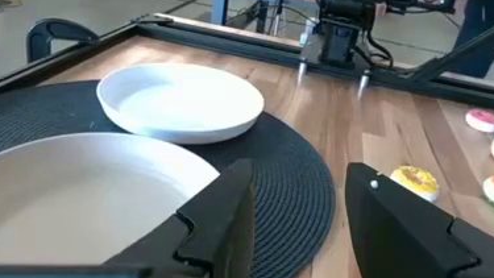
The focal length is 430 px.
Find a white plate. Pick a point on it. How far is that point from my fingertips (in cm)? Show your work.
Where the fingertips would meet: pixel (310, 184), depth ≈ 11.0 cm
White plate: pixel (186, 104), depth ≈ 53.8 cm
Ahead = object depth − fingertip depth = 53.8 − 11.0 = 42.8 cm
Right of the fingertips ≈ -11.6 cm
Down from the fingertips ≈ -2.5 cm
Total distance = √(ahead² + right² + down²) = √(42.8² + (-11.6)² + (-2.5)²) = 44.4 cm
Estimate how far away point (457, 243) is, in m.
0.066
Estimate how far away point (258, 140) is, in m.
0.487
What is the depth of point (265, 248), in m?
0.332
